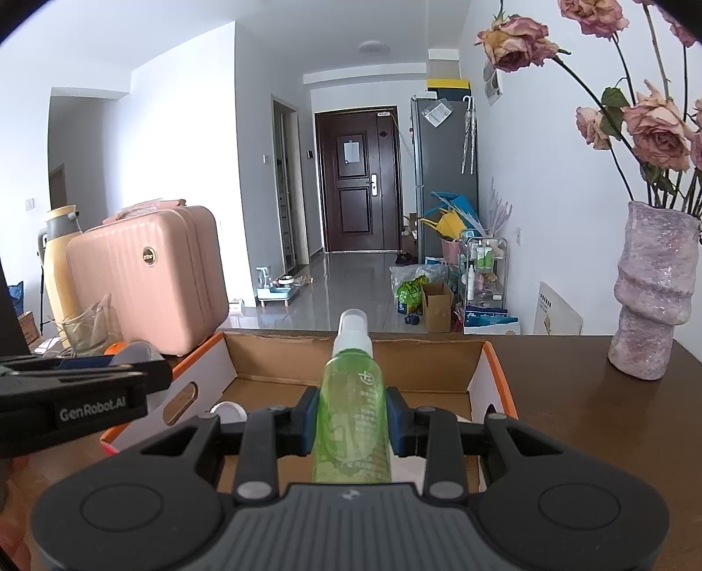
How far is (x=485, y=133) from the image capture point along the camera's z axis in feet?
6.75

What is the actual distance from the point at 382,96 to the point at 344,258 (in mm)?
2434

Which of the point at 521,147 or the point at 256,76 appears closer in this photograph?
the point at 521,147

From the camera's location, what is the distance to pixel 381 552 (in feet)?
0.13

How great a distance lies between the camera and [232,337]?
40.6 cm

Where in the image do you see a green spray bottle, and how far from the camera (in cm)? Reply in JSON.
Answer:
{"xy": [351, 417], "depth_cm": 11.7}

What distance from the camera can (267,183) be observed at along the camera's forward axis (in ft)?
9.97

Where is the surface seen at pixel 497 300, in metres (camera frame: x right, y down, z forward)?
(0.896, -0.106, 1.881)

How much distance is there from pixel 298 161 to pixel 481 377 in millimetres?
4022

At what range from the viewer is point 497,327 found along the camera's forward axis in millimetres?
1553

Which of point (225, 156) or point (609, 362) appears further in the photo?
point (225, 156)

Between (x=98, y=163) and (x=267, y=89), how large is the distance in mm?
2123

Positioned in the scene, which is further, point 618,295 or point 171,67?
point 171,67

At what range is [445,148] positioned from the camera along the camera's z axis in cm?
252.1

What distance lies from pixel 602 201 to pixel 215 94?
2907 millimetres

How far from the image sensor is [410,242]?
161.90 inches

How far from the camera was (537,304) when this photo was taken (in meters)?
1.33

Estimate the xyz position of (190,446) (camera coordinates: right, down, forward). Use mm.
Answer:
(-39, 31, 68)
